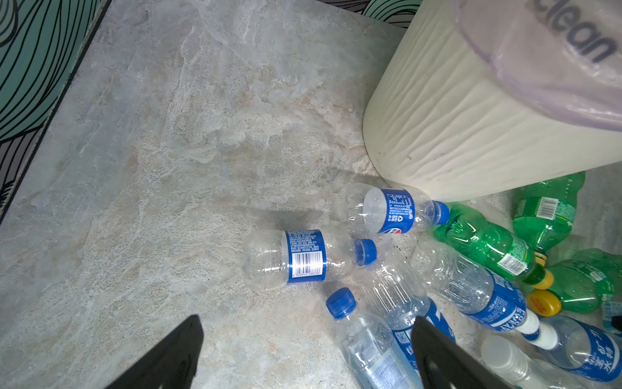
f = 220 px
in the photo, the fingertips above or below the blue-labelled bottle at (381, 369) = above
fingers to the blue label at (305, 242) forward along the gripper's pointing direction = 13.4 cm
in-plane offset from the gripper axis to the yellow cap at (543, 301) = right by 32.4 cm; down by 15.9 cm
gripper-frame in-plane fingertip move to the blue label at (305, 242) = right by 0.2 cm; down by 5.9 cm
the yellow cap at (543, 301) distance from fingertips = 38.7 cm
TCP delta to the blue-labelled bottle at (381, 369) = right by 7.9 cm; down by 15.6 cm; forward by 6.5 cm
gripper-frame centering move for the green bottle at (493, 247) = right by 24.5 cm; down by 8.9 cm
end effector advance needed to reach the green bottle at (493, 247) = 16.1 cm
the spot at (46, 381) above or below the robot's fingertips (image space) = below
